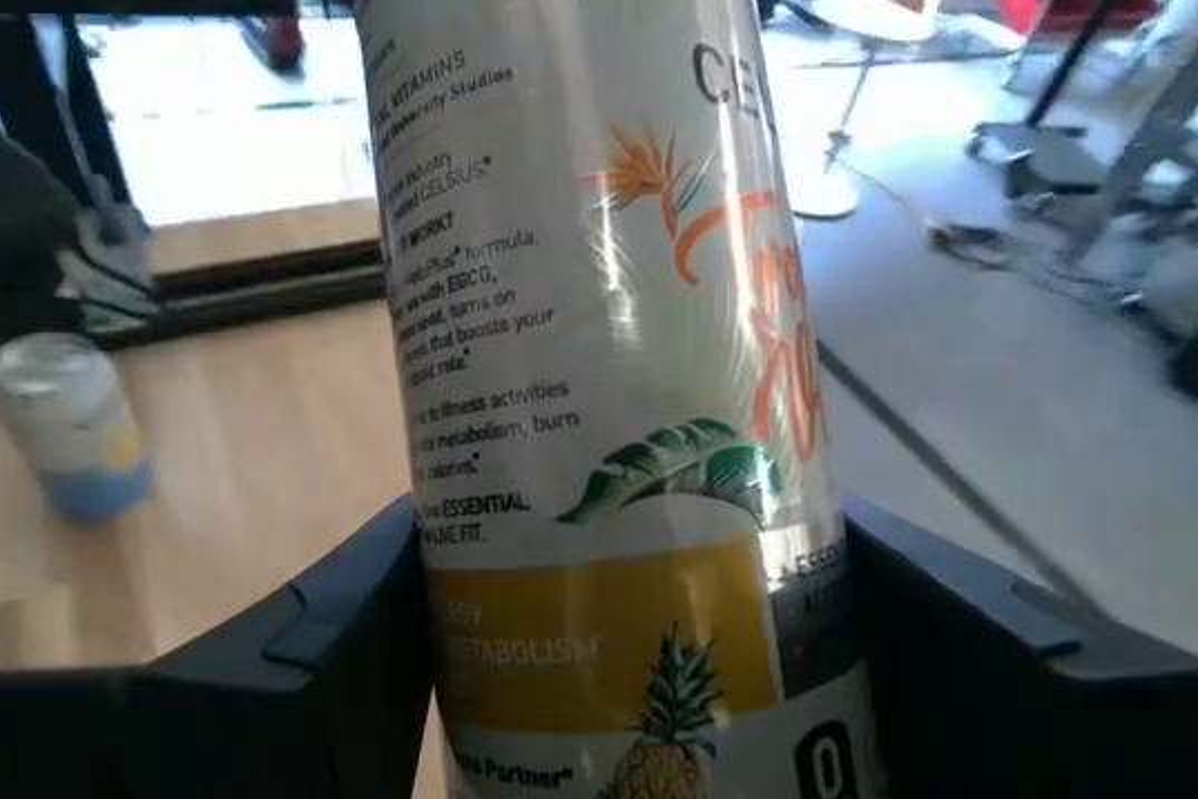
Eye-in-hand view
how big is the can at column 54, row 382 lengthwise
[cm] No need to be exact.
13 centimetres
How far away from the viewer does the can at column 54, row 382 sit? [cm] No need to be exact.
42 centimetres
